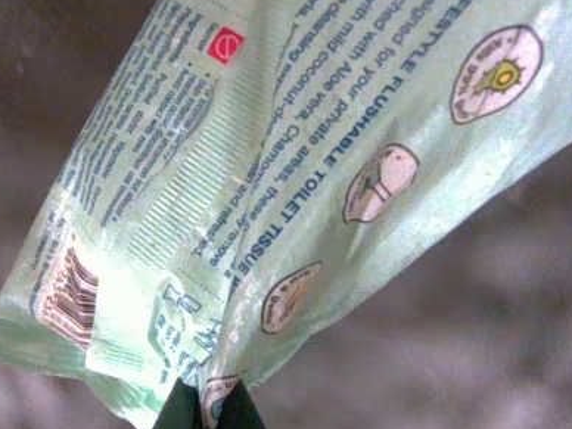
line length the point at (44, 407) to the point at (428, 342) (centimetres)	13
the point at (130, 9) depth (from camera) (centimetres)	14
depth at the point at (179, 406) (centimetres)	8
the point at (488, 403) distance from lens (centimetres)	15
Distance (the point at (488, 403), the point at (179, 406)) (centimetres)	11
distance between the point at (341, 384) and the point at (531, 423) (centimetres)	6
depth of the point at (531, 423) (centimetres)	15
